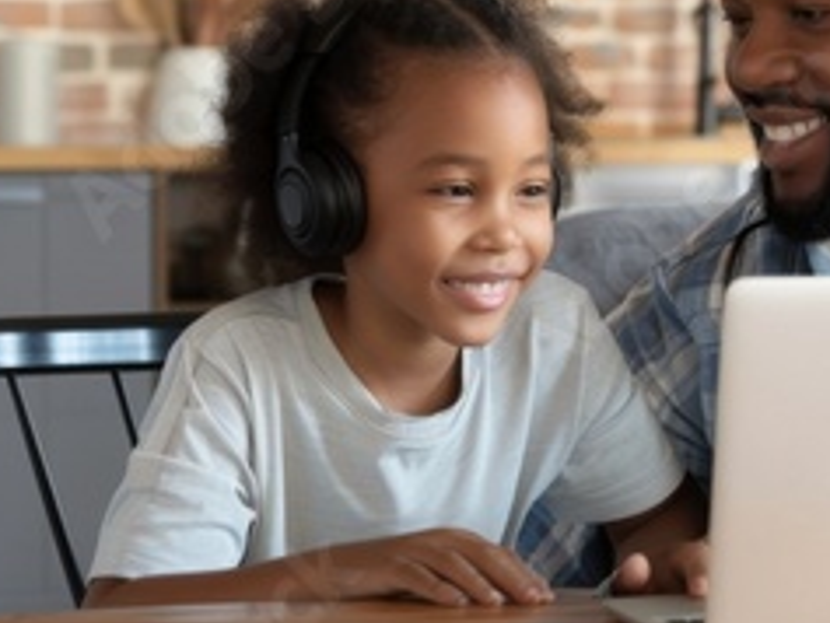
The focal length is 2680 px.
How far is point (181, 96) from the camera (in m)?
4.828
